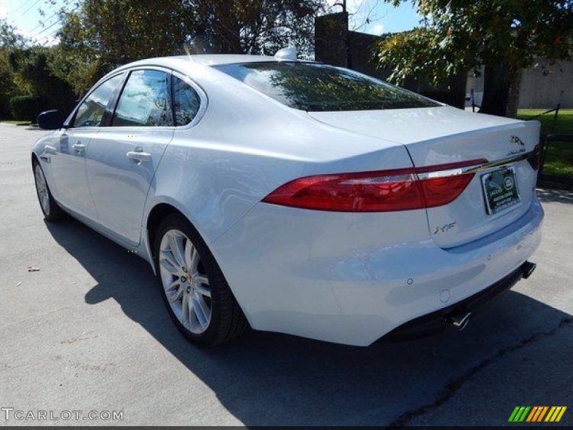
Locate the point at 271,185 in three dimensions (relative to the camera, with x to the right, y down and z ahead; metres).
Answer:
(-0.07, -0.13, 2.04)

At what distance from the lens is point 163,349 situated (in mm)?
2756

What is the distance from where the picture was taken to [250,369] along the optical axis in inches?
100

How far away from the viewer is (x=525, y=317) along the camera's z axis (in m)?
3.02

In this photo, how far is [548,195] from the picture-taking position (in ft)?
20.6

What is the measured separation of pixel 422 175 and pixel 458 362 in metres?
1.22

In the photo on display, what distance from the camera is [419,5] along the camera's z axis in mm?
7999

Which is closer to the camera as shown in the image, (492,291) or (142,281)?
(492,291)

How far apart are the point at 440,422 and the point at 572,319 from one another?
1470 millimetres

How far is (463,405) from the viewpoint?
7.29 ft

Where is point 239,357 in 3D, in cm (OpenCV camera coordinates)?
(-27, 82, 266)

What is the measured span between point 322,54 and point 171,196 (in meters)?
13.4

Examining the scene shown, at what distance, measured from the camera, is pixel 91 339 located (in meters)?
2.86

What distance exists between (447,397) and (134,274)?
2.61 m

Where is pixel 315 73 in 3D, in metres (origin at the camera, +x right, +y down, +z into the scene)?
(0.20, -0.95, 3.10)

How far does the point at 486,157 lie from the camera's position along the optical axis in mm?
2192

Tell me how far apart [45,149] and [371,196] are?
3924 mm

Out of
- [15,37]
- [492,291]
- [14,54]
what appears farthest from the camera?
[15,37]

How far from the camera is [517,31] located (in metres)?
6.70

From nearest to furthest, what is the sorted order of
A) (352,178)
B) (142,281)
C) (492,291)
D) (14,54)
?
1. (352,178)
2. (492,291)
3. (142,281)
4. (14,54)

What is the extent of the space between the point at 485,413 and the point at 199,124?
2080 mm

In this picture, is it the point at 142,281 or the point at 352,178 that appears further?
the point at 142,281

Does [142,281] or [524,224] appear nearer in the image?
[524,224]
